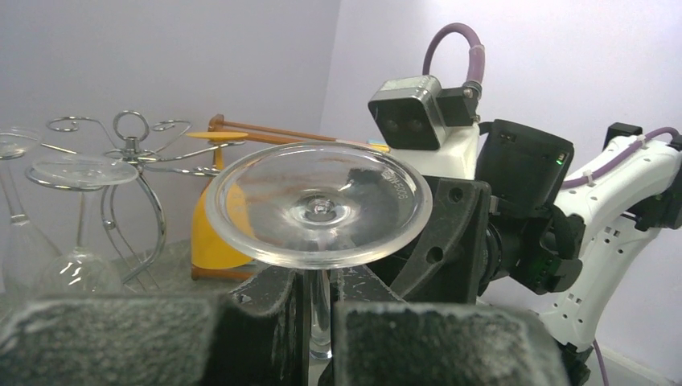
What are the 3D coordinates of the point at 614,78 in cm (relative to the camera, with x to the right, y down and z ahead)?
(51.6, -22.0, 64.6)

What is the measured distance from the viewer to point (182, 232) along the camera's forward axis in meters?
0.820

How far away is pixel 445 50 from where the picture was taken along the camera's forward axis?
81.6cm

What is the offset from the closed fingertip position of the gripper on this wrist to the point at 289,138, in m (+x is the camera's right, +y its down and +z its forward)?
(-0.096, -0.132, 0.558)

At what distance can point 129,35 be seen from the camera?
23.57 inches

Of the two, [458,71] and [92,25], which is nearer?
[92,25]

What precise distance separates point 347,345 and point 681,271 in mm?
887

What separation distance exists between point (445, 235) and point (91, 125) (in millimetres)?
665

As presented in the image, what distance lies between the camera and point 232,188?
0.110m

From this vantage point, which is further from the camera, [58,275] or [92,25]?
[92,25]

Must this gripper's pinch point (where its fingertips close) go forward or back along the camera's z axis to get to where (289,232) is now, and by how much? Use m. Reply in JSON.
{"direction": "back", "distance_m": 0.049}

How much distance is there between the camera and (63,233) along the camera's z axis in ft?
2.043

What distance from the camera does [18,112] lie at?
0.520 m

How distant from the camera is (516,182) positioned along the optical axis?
0.240 meters

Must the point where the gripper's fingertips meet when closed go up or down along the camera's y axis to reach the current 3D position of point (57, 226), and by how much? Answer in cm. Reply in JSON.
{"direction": "down", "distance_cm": 3.8}

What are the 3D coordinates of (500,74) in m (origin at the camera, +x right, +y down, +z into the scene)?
(0.353, -0.266, 0.757)

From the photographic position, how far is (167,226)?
0.783m

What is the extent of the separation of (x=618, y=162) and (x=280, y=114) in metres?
0.754

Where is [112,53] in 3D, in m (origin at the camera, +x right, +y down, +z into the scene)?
(-0.390, -0.243, 0.589)

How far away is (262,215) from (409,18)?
89.4cm

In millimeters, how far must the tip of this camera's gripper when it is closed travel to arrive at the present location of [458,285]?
77

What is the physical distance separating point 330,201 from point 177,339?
0.277 ft

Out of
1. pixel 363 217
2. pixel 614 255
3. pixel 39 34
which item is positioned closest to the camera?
pixel 363 217

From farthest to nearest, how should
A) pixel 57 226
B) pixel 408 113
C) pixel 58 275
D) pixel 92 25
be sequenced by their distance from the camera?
pixel 57 226
pixel 92 25
pixel 58 275
pixel 408 113

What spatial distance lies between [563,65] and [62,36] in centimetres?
89.1

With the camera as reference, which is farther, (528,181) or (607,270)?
(607,270)

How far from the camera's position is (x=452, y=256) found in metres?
0.174
